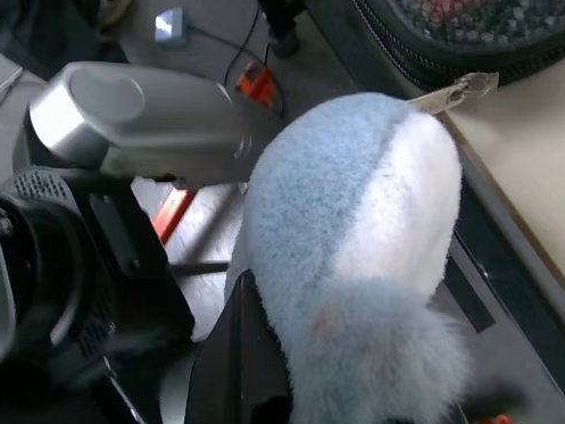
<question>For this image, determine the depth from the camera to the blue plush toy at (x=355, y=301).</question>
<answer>about 6.2 centimetres</answer>
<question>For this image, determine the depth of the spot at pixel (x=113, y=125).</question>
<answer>about 29.7 centimetres</answer>
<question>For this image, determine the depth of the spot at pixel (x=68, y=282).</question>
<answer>about 21.5 centimetres</answer>
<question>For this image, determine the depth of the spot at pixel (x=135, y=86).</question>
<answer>about 32.2 centimetres</answer>
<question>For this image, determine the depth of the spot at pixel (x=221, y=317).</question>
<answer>about 7.5 centimetres</answer>
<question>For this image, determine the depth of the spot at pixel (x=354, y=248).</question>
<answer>about 6.8 centimetres</answer>
